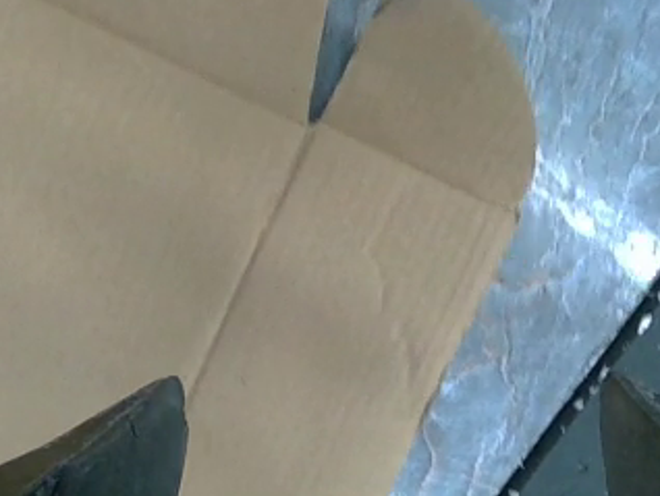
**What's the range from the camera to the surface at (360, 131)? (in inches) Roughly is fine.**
9in

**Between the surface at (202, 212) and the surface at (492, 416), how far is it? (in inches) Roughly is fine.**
4in

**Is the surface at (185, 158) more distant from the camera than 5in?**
Yes

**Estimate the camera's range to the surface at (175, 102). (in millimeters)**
220mm

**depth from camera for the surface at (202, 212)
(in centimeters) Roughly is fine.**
22cm

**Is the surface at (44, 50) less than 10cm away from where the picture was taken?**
No

